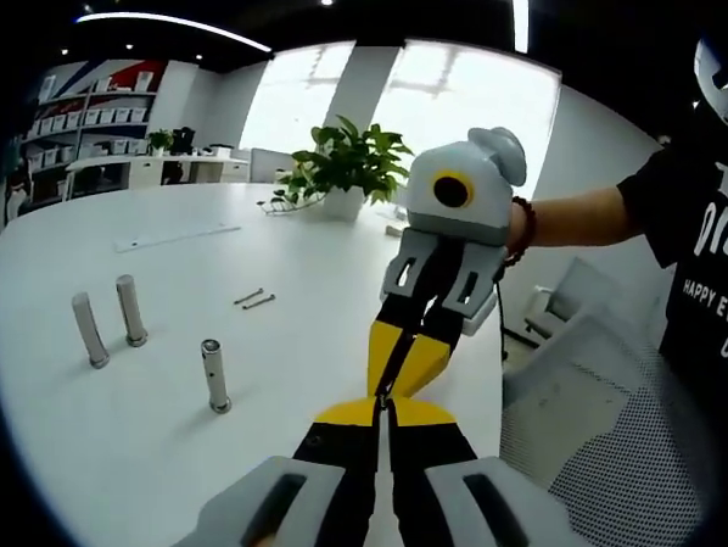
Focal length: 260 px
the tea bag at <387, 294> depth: No tea bag in this image.
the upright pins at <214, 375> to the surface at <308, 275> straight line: 0.28 m.
